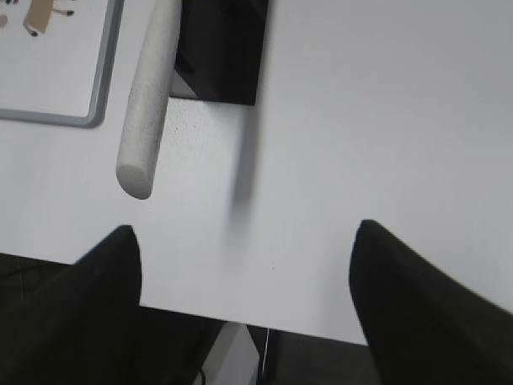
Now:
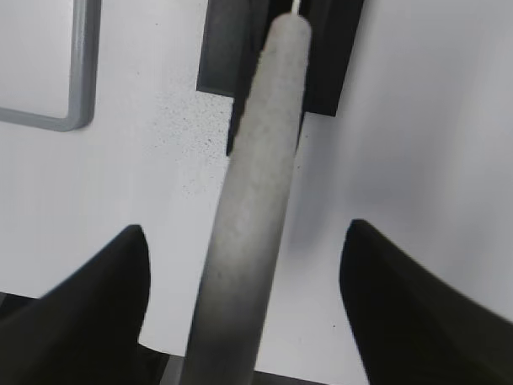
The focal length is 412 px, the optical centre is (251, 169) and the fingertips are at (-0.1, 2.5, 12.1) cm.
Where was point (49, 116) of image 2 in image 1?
[75, 116]
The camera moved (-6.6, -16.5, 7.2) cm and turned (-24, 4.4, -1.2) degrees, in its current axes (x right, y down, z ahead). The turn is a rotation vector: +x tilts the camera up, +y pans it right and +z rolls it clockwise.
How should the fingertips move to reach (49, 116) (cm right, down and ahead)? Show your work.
Same point in image 1: (75, 116)
Lens distortion: small
With the camera's turn undone = (75, 116) rotated by (24, -4.4, 1.2) degrees = (6, -94)
Shift in y = -94 - 116 = -210 px
Pixels from centre = -94 - 169 = -263 px
Depth = (focal length × move down - pixels from centre × move ahead) / shift = (412 × (-16.5) - (-263) × 7.2) / (-210) = (-6798 - (-1893.6)) / (-210) = -4904.4 / (-210) = 23.4 cm
Right of the camera ≈ -11.3 cm
Down from the camera ≈ -3.0 cm
From the fingertips = (right, down, depth) - fingertips = (-11.3, -3.0, 23.4) - (-0.1, 2.5, 12.1) = (-11.2, -5.5, 11.3) cm
Would the fingertips close on that exact spot? no
